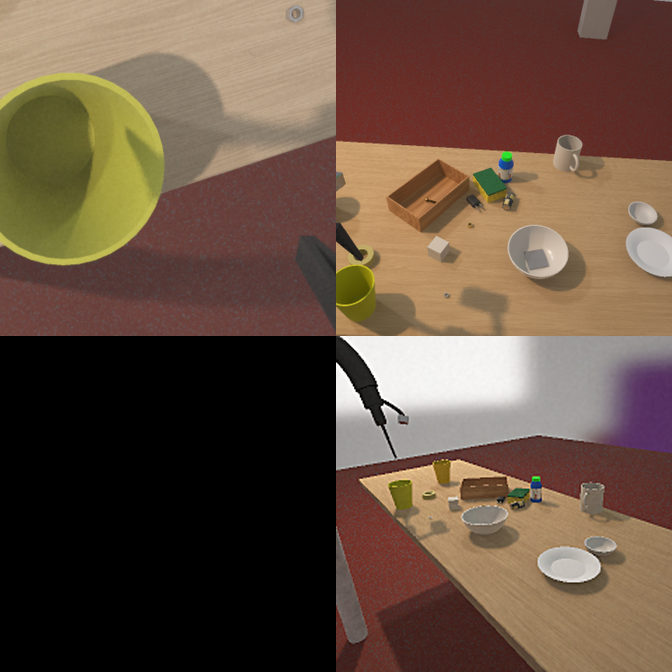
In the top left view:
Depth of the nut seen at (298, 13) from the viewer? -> approximately 34.0 centimetres
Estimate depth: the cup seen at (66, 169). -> approximately 30.9 centimetres
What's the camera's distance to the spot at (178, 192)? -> approximately 111.8 centimetres
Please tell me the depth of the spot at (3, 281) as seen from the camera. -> approximately 102.9 centimetres
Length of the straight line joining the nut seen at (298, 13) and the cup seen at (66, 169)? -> approximately 18.7 centimetres
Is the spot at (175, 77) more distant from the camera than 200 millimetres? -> yes
